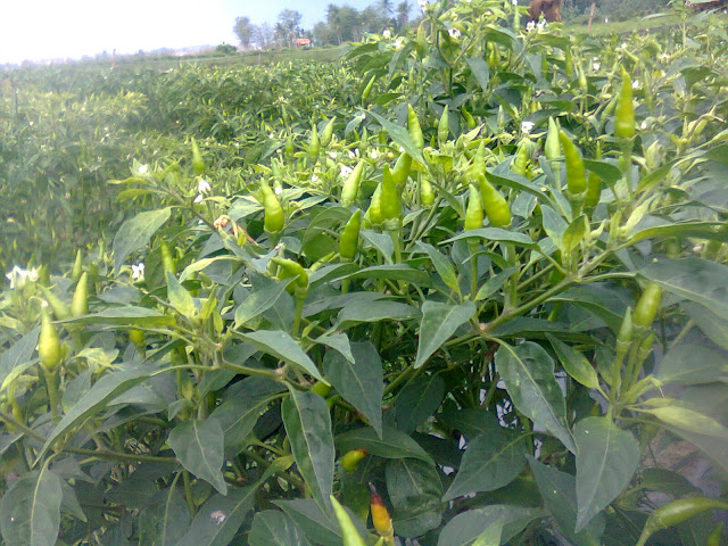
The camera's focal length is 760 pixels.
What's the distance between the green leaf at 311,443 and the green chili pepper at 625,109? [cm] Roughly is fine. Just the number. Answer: 25
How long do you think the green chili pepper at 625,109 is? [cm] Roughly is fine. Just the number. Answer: 4
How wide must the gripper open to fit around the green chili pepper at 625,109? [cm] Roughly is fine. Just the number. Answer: 1
